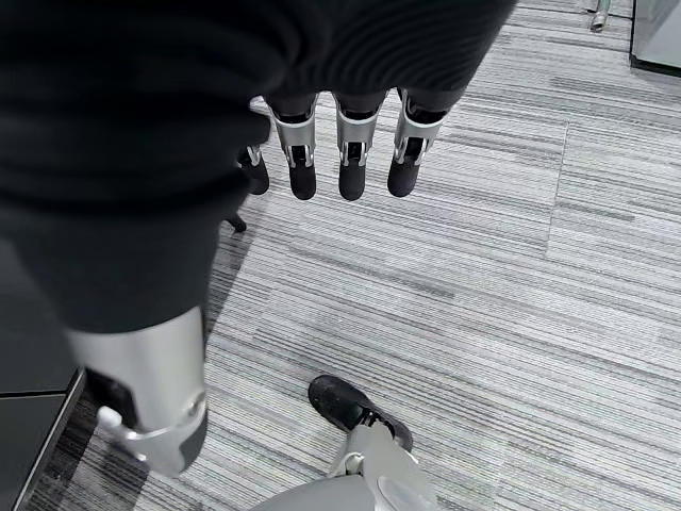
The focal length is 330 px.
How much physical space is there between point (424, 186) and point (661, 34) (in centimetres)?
52.5

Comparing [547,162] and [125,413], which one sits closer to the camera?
[125,413]

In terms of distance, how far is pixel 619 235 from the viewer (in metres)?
0.60

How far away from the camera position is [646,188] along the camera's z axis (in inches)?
24.30

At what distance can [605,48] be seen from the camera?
2.348 ft

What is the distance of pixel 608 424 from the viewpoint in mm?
519

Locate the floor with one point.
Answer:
(512, 277)

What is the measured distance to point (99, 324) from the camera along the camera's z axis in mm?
78

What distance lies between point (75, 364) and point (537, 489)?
676 mm

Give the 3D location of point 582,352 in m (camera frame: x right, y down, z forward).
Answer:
(0.426, 0.139, 0.553)

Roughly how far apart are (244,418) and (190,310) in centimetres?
58.5

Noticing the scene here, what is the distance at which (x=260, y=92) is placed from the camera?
69 mm

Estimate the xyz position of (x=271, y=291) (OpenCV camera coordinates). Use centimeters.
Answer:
(-10.4, 4.4, 66.5)

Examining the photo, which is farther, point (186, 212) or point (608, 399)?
point (608, 399)

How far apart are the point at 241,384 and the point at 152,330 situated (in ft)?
1.91

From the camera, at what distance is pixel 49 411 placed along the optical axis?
39.5 cm

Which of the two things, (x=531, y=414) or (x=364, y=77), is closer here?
(x=364, y=77)

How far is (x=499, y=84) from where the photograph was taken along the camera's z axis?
0.73m
